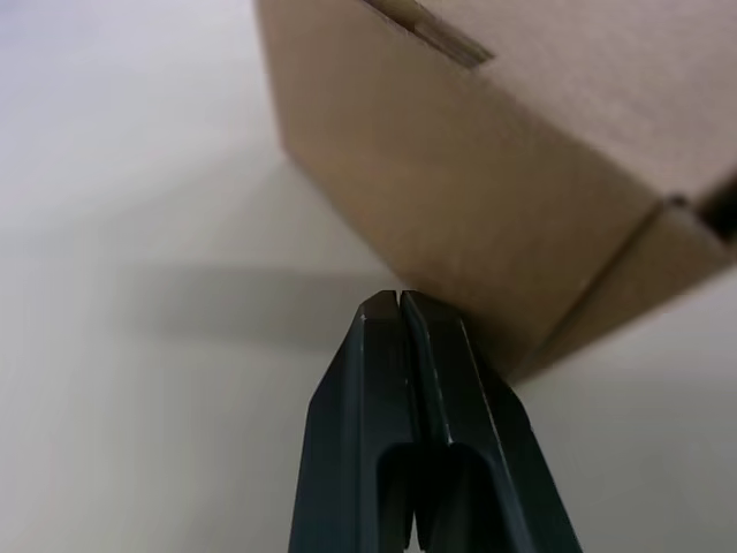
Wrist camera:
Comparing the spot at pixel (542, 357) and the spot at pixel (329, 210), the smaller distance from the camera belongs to the spot at pixel (542, 357).
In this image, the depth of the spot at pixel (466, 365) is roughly 6.4 cm.
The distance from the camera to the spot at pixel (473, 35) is 6.5 cm.
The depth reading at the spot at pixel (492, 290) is 7.3 cm.
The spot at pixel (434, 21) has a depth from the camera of 6.7 cm.
